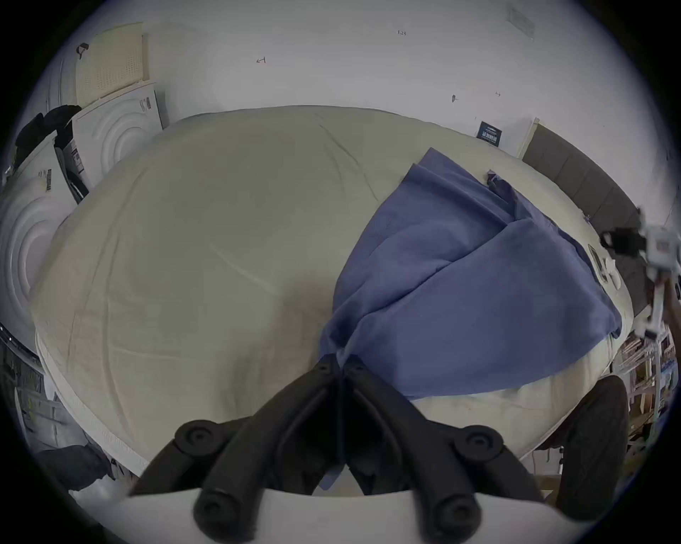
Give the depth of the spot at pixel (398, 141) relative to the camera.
Depth: 389 mm.
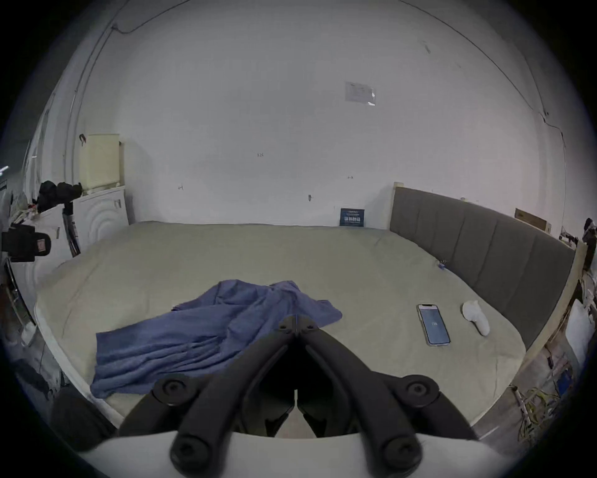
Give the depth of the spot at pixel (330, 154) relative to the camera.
Depth: 1058 mm.
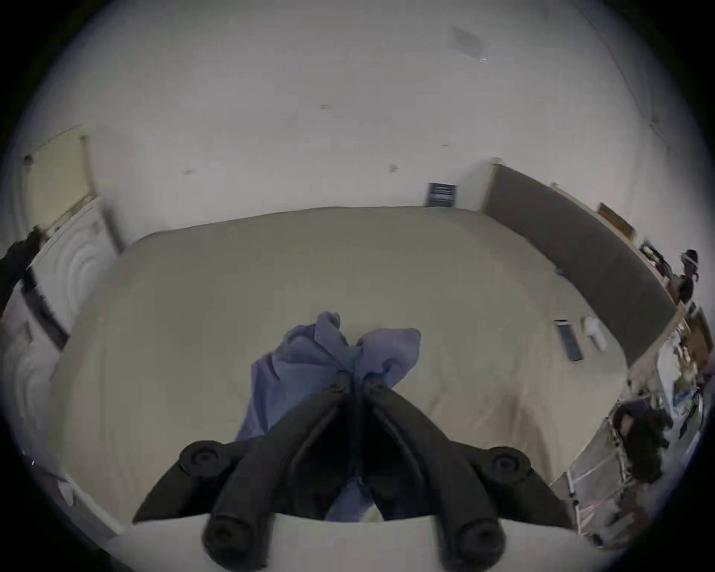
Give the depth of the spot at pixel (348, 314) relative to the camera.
Depth: 454 mm.
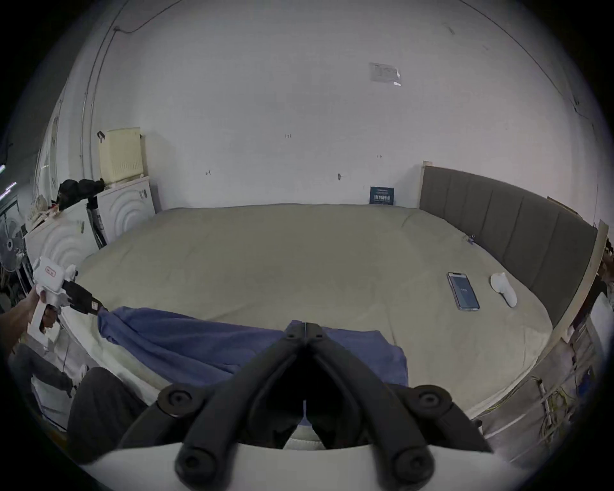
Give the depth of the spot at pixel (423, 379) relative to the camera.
Depth: 204 mm.
